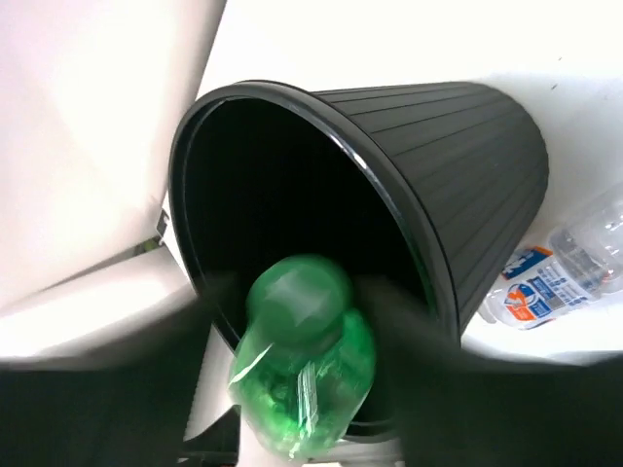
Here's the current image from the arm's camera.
**How far left or right of the fingertips is the green bottle? No need to be exact.**
Right by 3 mm

**the depth at the green bottle?
A) 148 mm B) 568 mm C) 290 mm D) 1113 mm**
A

